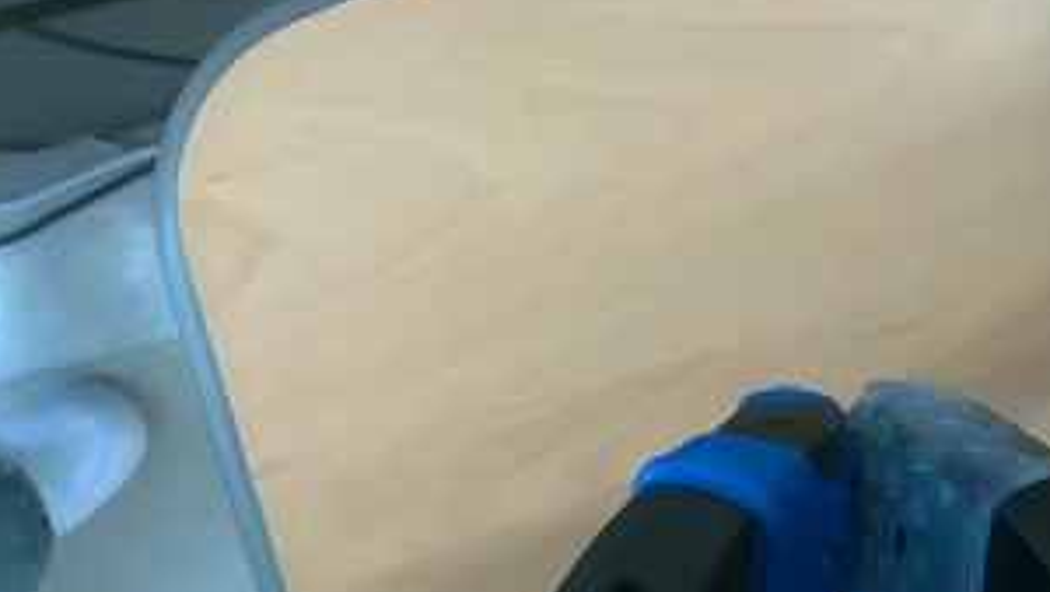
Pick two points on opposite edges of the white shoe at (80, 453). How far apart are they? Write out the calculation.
Real size ~ 9.4 cm
Edge pixels: (31, 404), (117, 490)
Size in pixels = sqrt((117 - 31)**2 + (490 - 404)**2) = 122 px
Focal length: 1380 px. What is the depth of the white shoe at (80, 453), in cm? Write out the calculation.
Depth = focal length * real size / size in pixels = 1380 * 9.4 / 122 = 106.3 cm
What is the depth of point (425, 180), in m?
0.343
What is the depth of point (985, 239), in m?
0.352
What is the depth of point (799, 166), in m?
0.347
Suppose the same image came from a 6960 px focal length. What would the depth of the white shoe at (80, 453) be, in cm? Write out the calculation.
Depth = focal length * real size / size in pixels = 6960 * 9.4 / 122 = 536.3 cm
